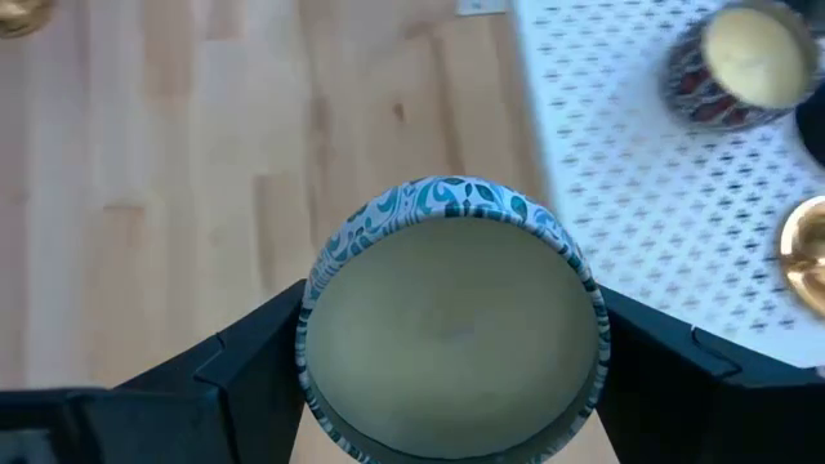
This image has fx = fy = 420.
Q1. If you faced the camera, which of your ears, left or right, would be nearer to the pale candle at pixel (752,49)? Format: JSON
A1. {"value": "left"}

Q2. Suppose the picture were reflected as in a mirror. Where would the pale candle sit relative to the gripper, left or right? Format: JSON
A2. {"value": "left"}

